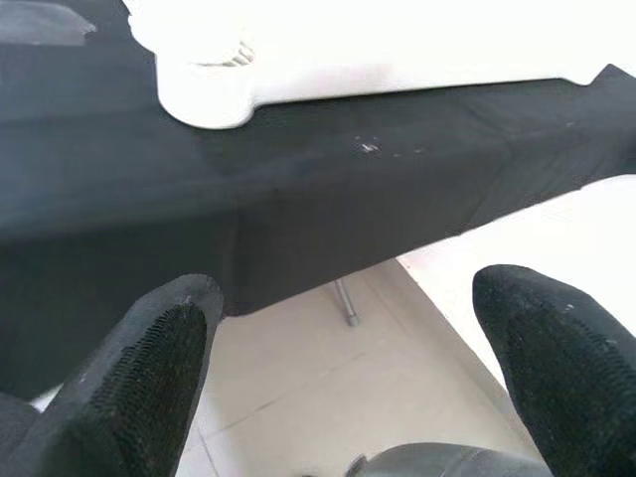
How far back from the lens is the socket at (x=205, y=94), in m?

0.239 m.

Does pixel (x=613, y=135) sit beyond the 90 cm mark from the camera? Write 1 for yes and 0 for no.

0

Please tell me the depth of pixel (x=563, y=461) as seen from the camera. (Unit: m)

The depth is 0.070 m.

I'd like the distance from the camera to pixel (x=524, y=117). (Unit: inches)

Somewhere near 16.5 in.

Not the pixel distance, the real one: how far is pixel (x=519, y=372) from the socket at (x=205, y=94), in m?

Around 0.223 m.

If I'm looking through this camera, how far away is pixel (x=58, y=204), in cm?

Roughly 19.4 cm from the viewpoint.

